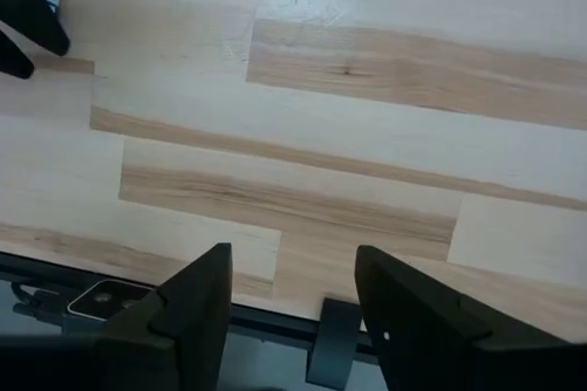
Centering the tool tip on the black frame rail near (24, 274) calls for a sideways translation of 18 cm left.
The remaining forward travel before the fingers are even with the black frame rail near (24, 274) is 14 cm.
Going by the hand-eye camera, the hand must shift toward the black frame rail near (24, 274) down.
